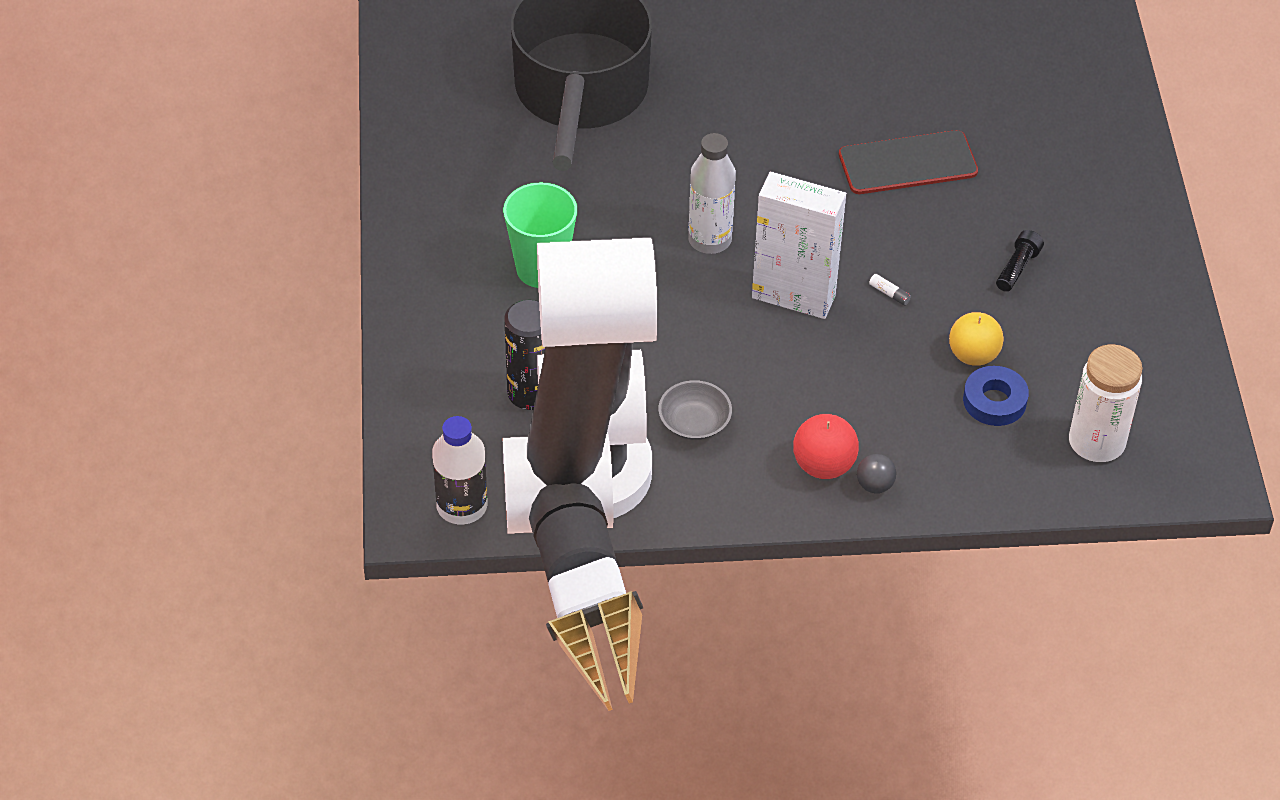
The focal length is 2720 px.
The photo places the jar at pixel [1106, 403] at a depth of 10 ft.
From where the picture was taken, the can at pixel [523, 352] is about 10 ft away.
From where the picture was taken, the battery at pixel [890, 289] is about 10 ft away.
Measured point to point, the battery at pixel [890, 289] and the bottle at pixel [459, 473] are 2 ft apart.
Seen from the camera, the bottle at pixel [459, 473] lies at a depth of 9 ft.
The real-world distance between the jar at pixel [1106, 403] and the can at pixel [523, 352] is approximately 2 ft.
